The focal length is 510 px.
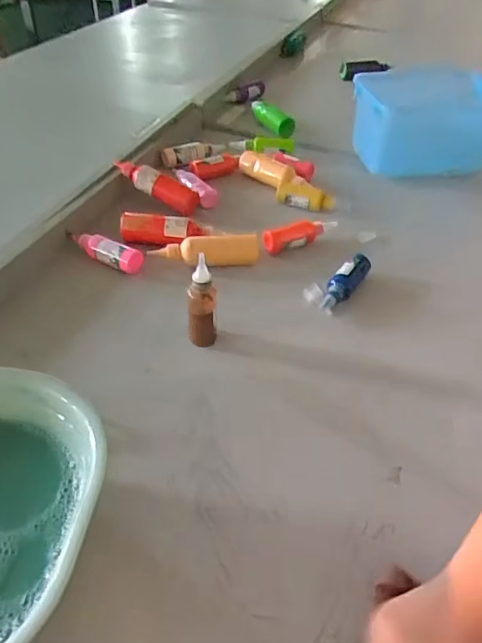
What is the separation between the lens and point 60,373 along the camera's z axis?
1.736 feet

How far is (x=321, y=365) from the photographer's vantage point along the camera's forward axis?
0.559 m

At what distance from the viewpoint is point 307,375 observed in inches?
21.62

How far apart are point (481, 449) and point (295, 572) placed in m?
0.210

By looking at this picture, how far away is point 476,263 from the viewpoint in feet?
2.241

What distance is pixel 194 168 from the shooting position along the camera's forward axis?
81.2 cm

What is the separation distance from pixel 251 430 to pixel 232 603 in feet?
0.505

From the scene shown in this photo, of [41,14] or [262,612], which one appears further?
[41,14]

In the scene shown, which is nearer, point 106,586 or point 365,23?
point 106,586

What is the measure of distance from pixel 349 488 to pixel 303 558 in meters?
0.078

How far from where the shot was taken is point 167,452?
0.469 m

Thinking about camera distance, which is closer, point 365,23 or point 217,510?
point 217,510

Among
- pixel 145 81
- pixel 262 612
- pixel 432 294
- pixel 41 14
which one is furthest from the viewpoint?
pixel 41 14

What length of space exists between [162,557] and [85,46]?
131.5cm

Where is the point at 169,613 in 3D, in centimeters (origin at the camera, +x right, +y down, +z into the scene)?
(-5.3, 21.6, 37.8)

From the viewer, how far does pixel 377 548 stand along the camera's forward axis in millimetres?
410

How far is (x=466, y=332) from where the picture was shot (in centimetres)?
60.1

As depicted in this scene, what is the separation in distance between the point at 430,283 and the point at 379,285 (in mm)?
69

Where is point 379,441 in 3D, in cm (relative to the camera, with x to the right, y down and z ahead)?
(13.3, 11.5, 49.1)

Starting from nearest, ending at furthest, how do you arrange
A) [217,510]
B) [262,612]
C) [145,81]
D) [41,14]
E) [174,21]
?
[262,612] → [217,510] → [145,81] → [174,21] → [41,14]

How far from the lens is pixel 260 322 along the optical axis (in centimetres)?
59.7

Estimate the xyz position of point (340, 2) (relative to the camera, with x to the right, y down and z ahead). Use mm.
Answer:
(311, -1000, 1602)

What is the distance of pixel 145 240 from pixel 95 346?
19.6 cm
